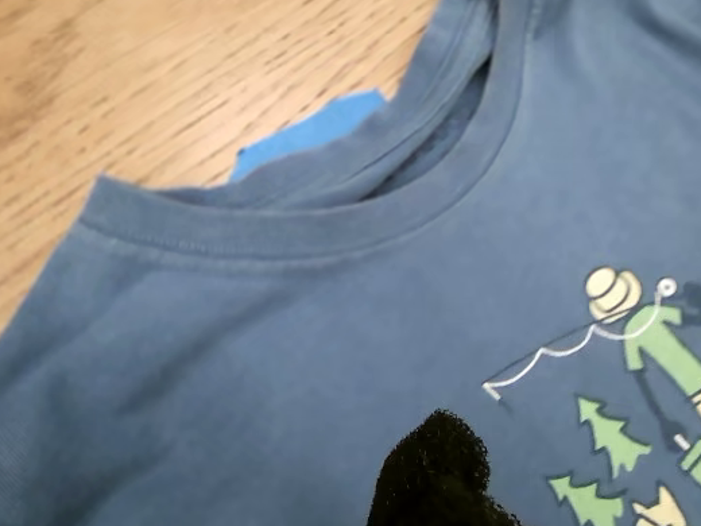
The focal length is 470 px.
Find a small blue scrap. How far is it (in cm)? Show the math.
Pixel: (306, 135)
Opposite edges: (232, 170), (382, 95)
Size in the image = √((382 − 232)² + (170 − 95)²) = 168 px
Actual size ≈ 6.4 cm
Depth = focal length × actual size ÷ size in the image = 470 × 6.4 ÷ 168 = 17.9 cm
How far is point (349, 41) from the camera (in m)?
0.187
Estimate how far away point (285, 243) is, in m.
0.157
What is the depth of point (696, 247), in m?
0.187
